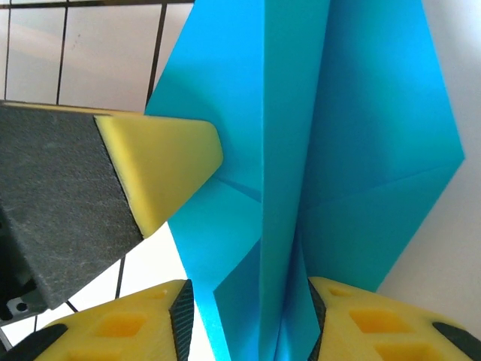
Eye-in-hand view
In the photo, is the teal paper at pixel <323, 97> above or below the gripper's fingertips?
above
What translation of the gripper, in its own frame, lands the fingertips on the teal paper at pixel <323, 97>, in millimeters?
right by 25 mm, then up by 54 mm, then forward by 32 mm
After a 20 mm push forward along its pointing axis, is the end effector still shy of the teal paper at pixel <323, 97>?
yep
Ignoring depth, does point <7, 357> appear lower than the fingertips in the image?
yep
